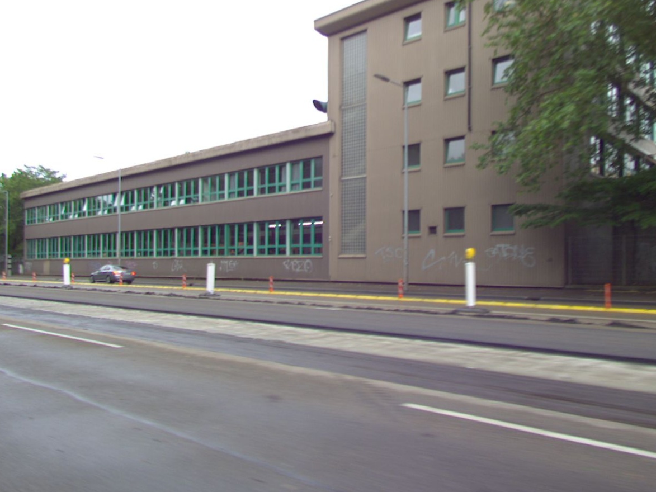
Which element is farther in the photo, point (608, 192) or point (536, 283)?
point (536, 283)

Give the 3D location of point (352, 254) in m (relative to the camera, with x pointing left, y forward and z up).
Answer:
(-1.54, 34.91, -0.49)

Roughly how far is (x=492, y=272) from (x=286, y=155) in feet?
57.2

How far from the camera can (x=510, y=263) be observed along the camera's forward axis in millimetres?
27275

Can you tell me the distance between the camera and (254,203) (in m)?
41.5

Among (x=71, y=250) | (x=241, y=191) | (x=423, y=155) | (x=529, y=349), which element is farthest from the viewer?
(x=71, y=250)

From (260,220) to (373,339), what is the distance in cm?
3092

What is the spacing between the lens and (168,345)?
10.5 m

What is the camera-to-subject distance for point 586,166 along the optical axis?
76.6ft

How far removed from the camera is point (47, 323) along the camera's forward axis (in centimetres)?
1480

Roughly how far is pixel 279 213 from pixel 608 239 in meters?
21.5

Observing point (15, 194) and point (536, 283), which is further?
point (15, 194)

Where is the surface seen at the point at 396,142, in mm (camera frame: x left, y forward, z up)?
(-4020, 32333, 5852)

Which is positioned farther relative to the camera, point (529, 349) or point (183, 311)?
point (183, 311)

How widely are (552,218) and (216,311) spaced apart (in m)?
15.3

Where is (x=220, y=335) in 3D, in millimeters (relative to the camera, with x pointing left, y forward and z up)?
(2236, 11776, -1822)

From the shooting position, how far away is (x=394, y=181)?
32455 mm

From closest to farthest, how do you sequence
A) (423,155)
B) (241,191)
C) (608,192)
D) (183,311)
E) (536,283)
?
(183,311)
(608,192)
(536,283)
(423,155)
(241,191)

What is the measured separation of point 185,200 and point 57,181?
38.6m

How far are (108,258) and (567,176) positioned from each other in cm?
4858

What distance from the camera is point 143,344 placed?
1025 centimetres

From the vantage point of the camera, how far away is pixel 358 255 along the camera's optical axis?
34.4 meters

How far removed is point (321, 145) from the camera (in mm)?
36707
